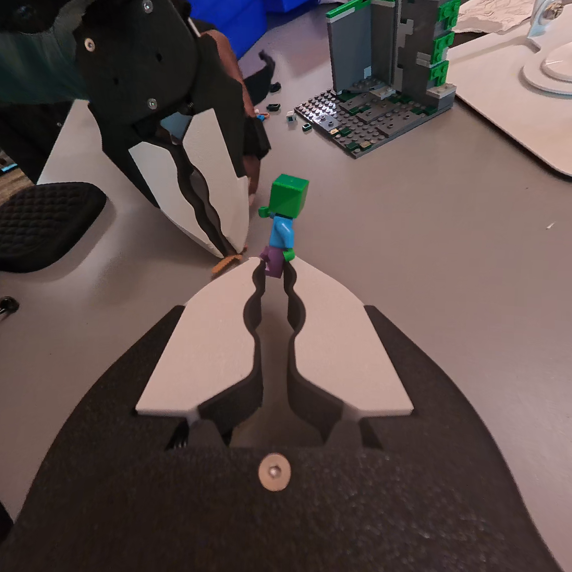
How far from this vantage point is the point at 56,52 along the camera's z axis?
189mm

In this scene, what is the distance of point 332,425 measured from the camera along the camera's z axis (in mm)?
70

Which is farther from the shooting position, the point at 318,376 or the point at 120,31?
the point at 120,31

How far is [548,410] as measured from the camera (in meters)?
0.124

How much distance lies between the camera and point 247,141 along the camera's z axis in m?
0.182

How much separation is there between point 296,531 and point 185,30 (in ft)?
0.655

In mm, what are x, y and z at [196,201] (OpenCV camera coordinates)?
(-63, -59, 187)

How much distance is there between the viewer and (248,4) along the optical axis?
0.431 meters

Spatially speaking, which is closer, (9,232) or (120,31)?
(120,31)

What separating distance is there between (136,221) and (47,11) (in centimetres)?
19.4

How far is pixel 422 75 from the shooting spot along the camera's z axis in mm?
236

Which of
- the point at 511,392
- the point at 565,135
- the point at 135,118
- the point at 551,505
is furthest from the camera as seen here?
the point at 565,135

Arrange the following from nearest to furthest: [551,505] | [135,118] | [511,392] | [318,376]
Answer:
[318,376] < [551,505] < [511,392] < [135,118]

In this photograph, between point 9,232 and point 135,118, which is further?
point 9,232

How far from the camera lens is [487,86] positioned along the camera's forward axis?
0.793ft

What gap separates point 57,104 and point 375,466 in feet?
5.003

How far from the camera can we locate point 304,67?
1.215ft

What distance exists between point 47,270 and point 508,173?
410 mm

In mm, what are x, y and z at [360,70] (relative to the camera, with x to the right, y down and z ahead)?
(75, -224, 282)

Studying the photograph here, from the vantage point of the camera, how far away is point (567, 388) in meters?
0.126

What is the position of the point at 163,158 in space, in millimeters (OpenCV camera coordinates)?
(-79, -82, 171)

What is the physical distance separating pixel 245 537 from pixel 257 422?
4.41 inches

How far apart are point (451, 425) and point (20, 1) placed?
6.77 inches
